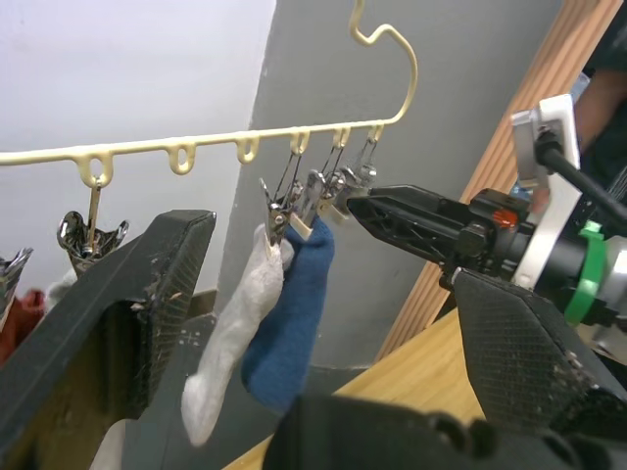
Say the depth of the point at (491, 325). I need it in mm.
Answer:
Around 87 mm.
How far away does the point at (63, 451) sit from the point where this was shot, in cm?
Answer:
Estimated at 6.5 cm.
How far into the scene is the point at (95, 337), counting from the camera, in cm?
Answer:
About 6.2 cm.
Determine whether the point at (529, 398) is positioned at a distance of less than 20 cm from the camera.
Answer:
Yes
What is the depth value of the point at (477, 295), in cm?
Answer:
The camera is 9.6 cm from the point at (477, 295).
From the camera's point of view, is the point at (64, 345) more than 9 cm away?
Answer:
No
